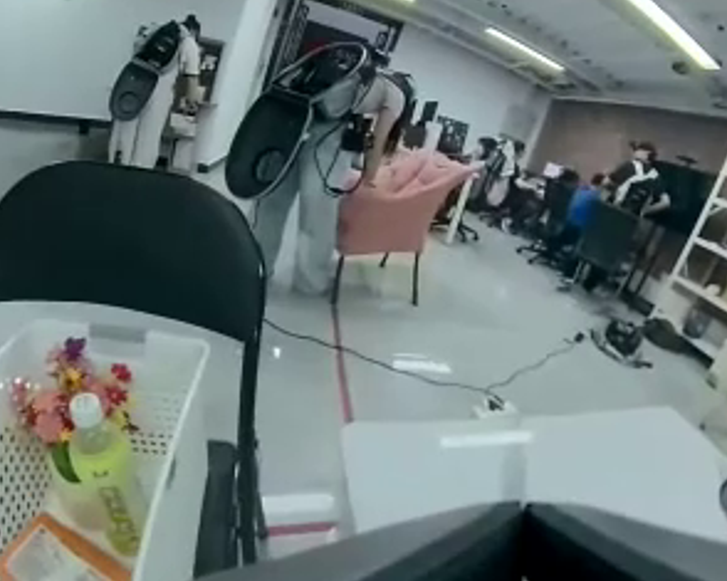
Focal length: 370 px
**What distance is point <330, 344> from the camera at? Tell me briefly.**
The depth of point <330, 344> is 168.5 centimetres.

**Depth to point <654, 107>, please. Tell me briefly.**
From where the picture was taken, point <654, 107> is about 360.1 centimetres away.

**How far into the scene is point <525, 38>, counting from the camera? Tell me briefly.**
The distance from the camera to point <525, 38> is 414.3 centimetres.

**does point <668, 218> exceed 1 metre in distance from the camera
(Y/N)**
Y

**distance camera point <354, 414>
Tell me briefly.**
Looking through the camera, point <354, 414> is about 130.9 centimetres away.

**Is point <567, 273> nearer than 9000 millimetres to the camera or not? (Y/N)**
Y

